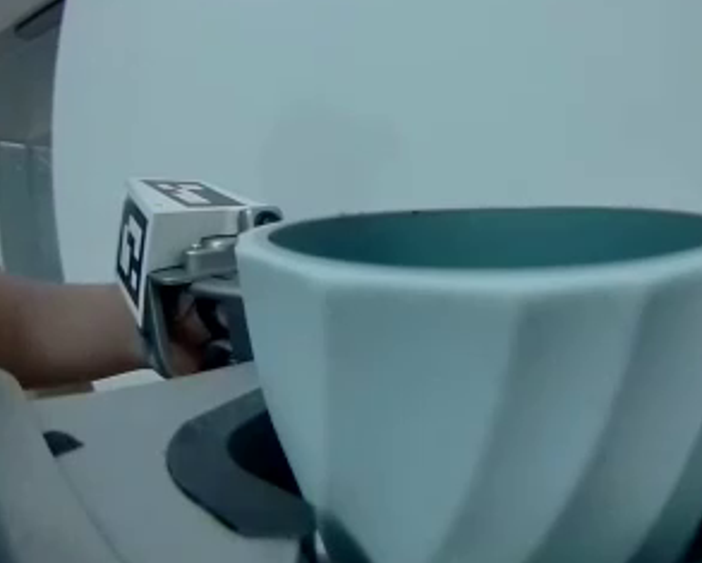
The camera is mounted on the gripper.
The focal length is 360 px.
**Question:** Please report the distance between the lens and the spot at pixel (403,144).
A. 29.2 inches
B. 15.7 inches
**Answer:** A.

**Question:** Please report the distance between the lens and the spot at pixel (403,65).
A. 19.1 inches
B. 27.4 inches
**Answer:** B.

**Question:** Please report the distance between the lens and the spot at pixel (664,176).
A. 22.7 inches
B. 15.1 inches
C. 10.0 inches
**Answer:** A.

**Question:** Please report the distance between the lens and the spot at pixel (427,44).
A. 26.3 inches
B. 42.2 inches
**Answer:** A.

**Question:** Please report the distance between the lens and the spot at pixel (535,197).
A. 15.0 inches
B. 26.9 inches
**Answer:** B.

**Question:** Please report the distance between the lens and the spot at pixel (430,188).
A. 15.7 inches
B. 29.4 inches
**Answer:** B.

